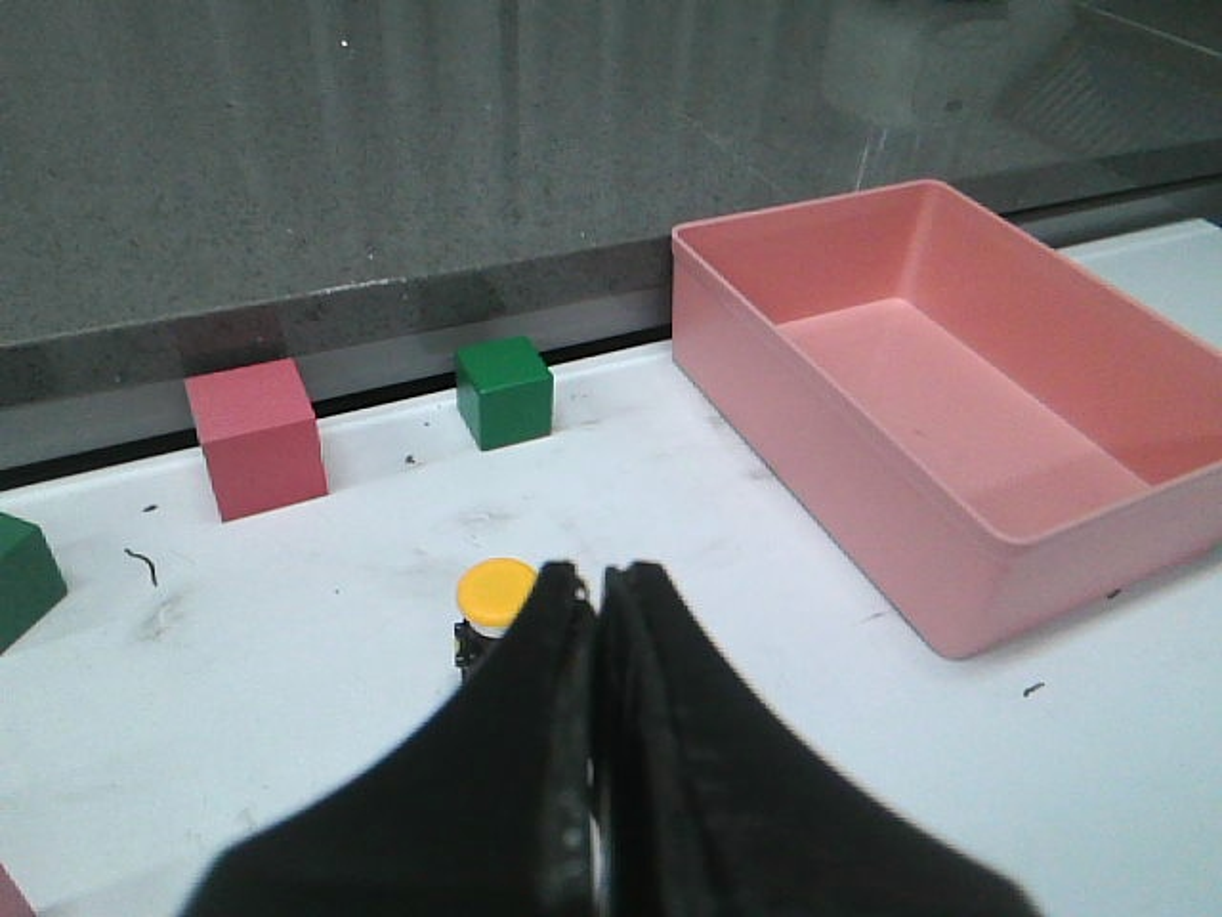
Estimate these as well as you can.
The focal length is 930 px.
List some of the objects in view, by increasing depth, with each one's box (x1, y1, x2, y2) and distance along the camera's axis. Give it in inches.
1. green cube: [0, 514, 67, 651]; 18.2 in
2. red cube: [185, 359, 328, 522]; 20.0 in
3. green cube: [456, 336, 554, 451]; 22.4 in
4. pink plastic bin: [672, 181, 1222, 657]; 24.9 in

